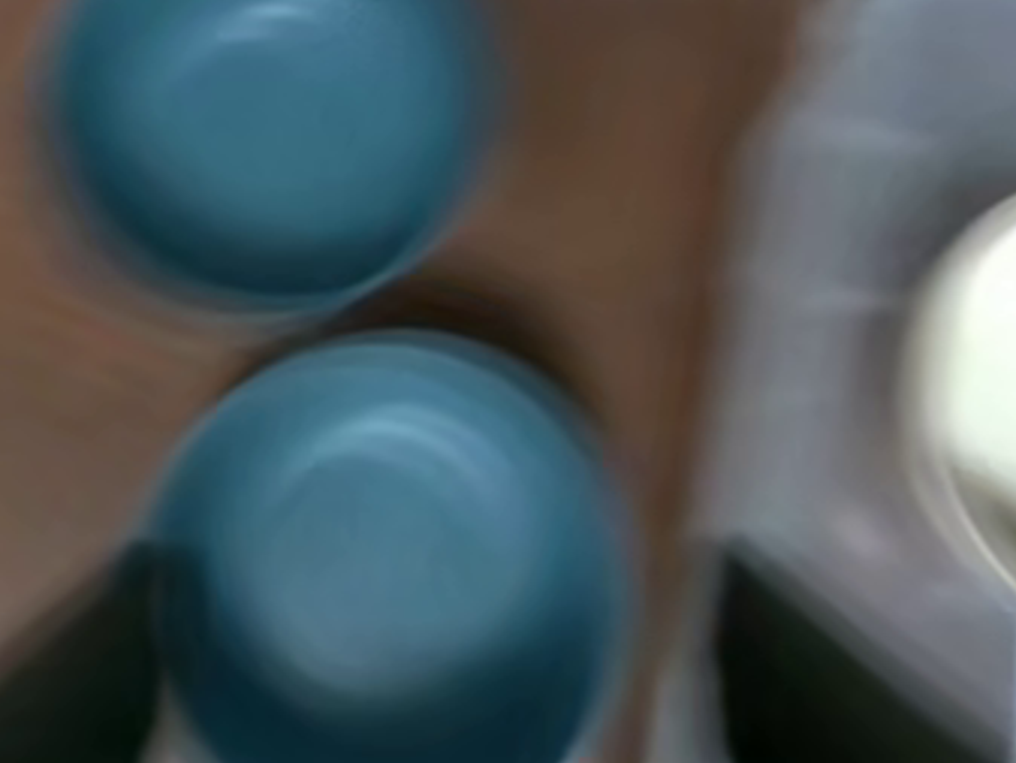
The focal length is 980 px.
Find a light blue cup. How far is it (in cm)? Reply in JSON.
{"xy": [387, 523], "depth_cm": 39.2}
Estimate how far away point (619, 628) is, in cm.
33.0
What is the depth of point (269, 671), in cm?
37.2
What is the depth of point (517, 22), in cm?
43.6
